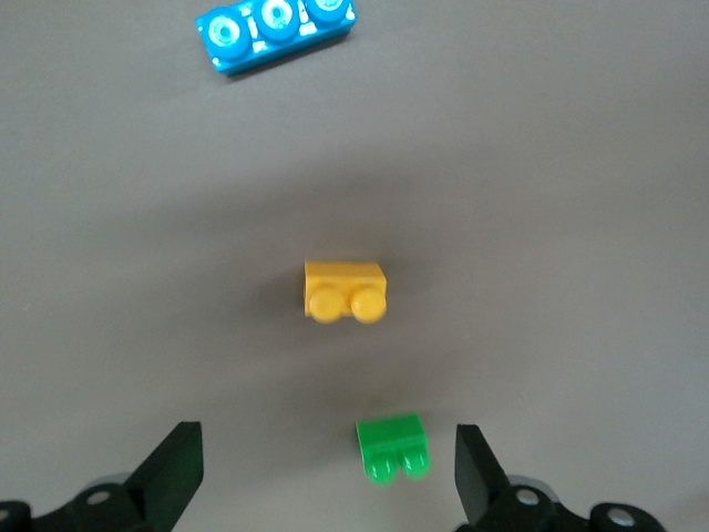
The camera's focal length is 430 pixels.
Input: Consider two claims. First: the blue three-stud brick at column 247, row 33 is farther from the lens than the green two-stud brick at column 392, row 442. Second: the green two-stud brick at column 392, row 442 is farther from the lens than the blue three-stud brick at column 247, row 33. Which one is correct, the second claim or the first claim?
Output: The second claim.
Input: Panning a tight window horizontally from the blue three-stud brick at column 247, row 33 toward the green two-stud brick at column 392, row 442: is that a pan to the right or left?
Output: Right.
Input: A vertical partition drawn in the image halfway between the blue three-stud brick at column 247, row 33 and the green two-stud brick at column 392, row 442 splits the picture in two. Which part holds the green two-stud brick at column 392, row 442: left or right?
Output: Right.
